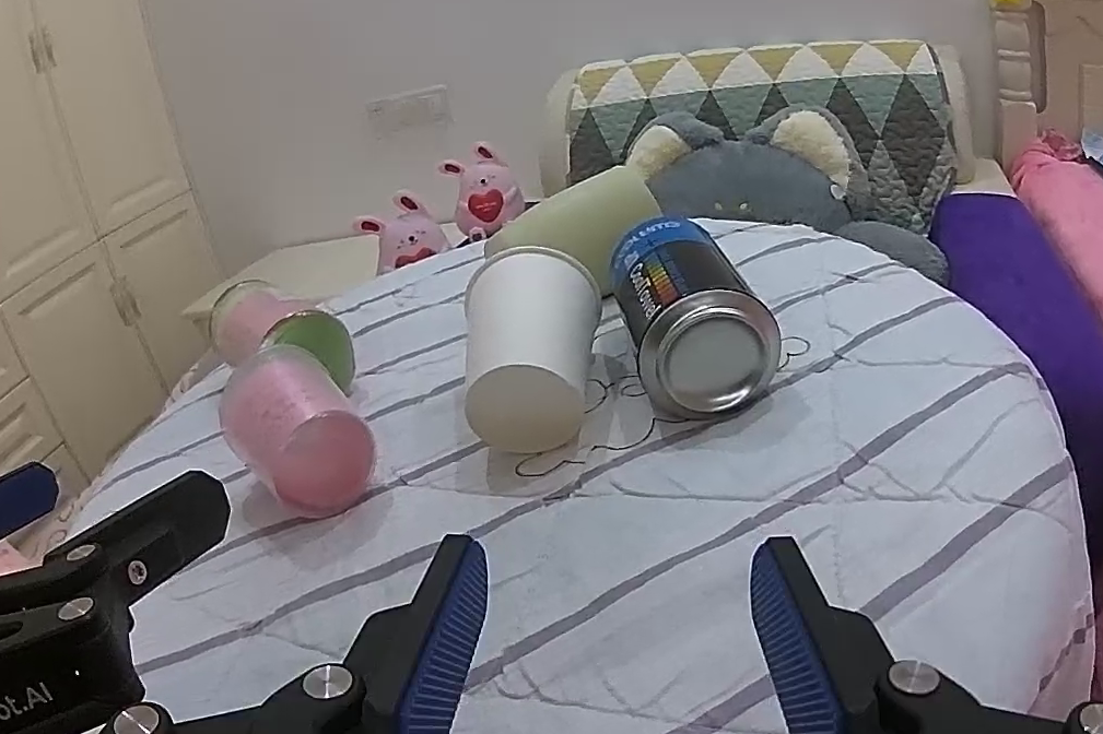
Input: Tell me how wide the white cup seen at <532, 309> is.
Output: 5.7 cm
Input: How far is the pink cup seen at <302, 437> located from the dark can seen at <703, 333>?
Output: 17.7 cm
